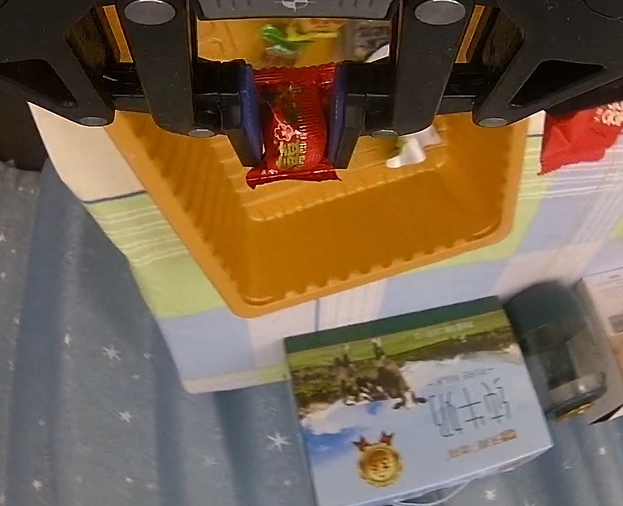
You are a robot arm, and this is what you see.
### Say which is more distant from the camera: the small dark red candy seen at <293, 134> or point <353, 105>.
Looks like the small dark red candy seen at <293, 134>.

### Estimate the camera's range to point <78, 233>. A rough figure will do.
It's about 89 cm away.

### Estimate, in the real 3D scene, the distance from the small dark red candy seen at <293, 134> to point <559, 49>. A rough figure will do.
~8 cm

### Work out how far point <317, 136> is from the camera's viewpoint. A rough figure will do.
Close to 13 cm.

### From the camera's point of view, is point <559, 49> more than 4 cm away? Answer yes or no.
Yes

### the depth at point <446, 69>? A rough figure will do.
It's 7 cm away.

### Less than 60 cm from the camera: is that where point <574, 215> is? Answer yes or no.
Yes

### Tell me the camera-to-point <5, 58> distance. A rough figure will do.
Approximately 6 cm.

